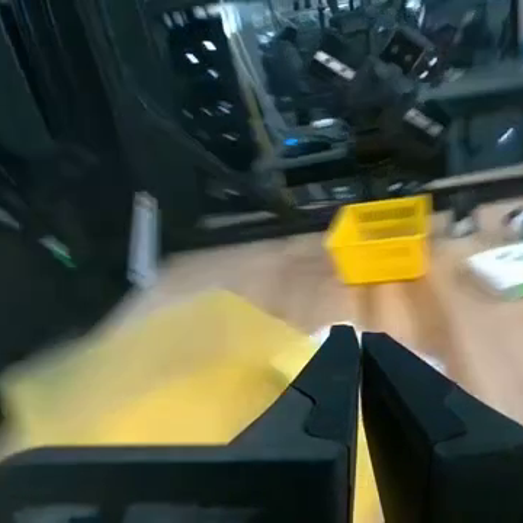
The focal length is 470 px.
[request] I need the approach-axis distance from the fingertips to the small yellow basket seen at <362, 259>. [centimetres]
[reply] I'd say 41.7 centimetres.
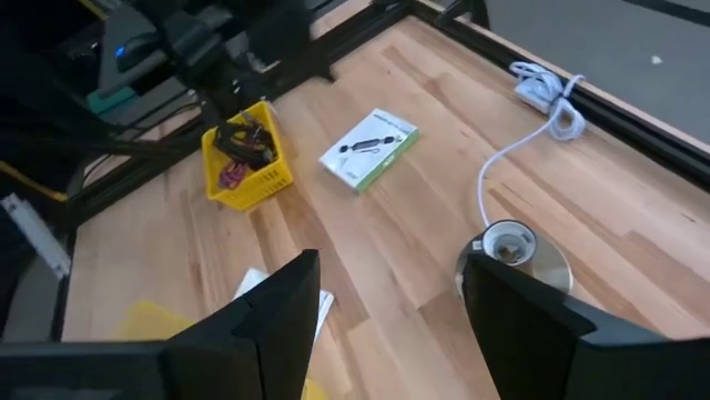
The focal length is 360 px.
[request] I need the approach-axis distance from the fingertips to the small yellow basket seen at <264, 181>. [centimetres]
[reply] I'd say 37.3 centimetres.
